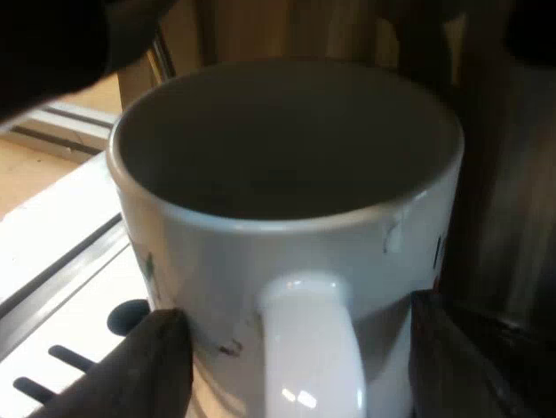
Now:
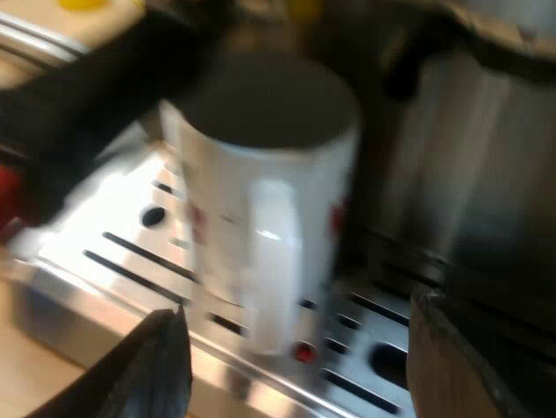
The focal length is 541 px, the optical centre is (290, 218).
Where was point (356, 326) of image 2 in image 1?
out of view
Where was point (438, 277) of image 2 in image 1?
out of view
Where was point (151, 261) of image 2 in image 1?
hidden
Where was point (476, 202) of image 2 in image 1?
out of view
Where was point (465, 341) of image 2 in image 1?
on the gripper
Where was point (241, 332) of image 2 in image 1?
out of view
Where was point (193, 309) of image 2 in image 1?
out of view
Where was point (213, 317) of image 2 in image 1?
out of view
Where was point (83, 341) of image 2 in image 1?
out of view
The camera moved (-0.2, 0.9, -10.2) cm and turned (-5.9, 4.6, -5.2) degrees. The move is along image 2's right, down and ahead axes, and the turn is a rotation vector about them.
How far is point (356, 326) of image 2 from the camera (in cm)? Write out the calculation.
Match in image 1: out of view, so can't triangulate
Estimated depth ~ 27.6 cm
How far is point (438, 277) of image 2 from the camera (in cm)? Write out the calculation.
Match in image 1: out of view, so can't triangulate
Estimated depth ~ 30.3 cm
